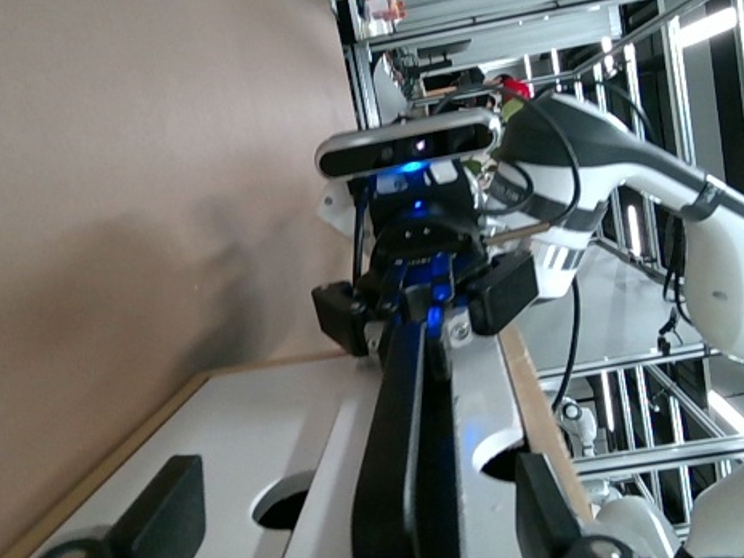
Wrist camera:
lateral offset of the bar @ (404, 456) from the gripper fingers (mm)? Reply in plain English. Seen from the wrist camera, the bar @ (404, 456) is offset from the fingertips by 12mm right.
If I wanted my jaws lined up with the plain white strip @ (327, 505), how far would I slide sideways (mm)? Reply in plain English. Compared with the fingertips, the plain white strip @ (327, 505) sits off to the side by 14mm left.
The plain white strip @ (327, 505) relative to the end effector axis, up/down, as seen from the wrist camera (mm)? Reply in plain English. To bring the jaws onto the plain white strip @ (327, 505) vertically in the wrist view, the gripper should travel 31mm down.
